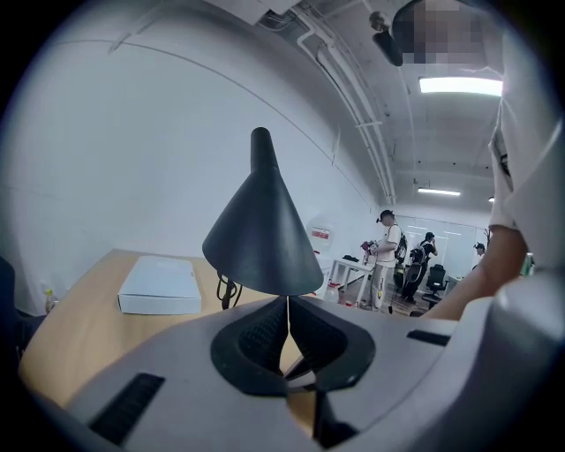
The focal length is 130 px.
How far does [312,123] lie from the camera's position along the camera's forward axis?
4.542 ft

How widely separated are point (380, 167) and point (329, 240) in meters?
2.17

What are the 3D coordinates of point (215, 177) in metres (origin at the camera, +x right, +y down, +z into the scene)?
(-0.467, -0.353, 0.818)

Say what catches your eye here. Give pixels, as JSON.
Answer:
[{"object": "white box", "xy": [159, 284]}]

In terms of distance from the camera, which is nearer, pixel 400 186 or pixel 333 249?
pixel 333 249

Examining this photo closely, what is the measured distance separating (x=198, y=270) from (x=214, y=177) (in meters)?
0.60

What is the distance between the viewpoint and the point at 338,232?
2.15 meters

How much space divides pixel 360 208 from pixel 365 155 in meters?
1.34

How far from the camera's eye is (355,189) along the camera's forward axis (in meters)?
2.45

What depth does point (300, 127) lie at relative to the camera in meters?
1.26

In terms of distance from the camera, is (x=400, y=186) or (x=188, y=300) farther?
(x=400, y=186)

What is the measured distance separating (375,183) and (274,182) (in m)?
4.71

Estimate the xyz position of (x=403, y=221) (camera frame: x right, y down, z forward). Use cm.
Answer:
(389.7, -24.5, 349.3)

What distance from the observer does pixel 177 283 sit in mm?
358

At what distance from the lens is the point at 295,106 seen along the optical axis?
1165mm

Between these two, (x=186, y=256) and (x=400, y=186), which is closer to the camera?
(x=186, y=256)

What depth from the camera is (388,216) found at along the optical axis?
172.2cm

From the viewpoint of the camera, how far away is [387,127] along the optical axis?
2116 millimetres
